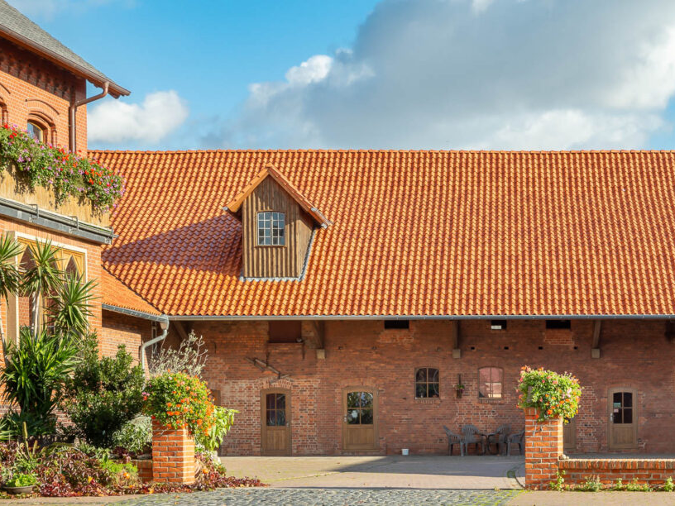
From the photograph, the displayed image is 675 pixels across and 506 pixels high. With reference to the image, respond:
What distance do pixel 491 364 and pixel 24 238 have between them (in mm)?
13425

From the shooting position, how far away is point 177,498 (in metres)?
15.4

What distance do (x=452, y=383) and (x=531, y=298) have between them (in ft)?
9.84

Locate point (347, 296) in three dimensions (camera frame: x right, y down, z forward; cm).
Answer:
(23, 107, 2650)

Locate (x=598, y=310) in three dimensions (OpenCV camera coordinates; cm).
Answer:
(628, 138, 2589)

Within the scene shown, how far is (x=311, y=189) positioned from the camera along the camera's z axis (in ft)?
101

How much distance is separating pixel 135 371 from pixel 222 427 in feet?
6.22

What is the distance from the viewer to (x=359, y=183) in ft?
102

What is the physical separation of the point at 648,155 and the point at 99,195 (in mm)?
18000

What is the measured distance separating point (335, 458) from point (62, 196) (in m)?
10.2

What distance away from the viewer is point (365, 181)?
31.0 meters

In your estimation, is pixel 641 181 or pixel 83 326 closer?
pixel 83 326

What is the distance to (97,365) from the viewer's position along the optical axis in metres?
17.8

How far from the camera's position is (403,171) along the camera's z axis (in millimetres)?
31480

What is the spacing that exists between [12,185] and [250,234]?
34.4 ft

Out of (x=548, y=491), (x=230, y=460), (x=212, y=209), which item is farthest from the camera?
(x=212, y=209)

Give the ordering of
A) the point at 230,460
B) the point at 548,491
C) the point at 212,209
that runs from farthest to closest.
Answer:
the point at 212,209 → the point at 230,460 → the point at 548,491

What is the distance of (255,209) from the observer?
27739 millimetres

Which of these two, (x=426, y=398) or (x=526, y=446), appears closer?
(x=526, y=446)

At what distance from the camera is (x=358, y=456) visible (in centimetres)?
2664

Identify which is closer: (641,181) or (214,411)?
(214,411)

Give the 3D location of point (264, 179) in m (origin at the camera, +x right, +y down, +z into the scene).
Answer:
(-1.89, -1.89, 27.72)

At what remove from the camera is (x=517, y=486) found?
17.7 metres
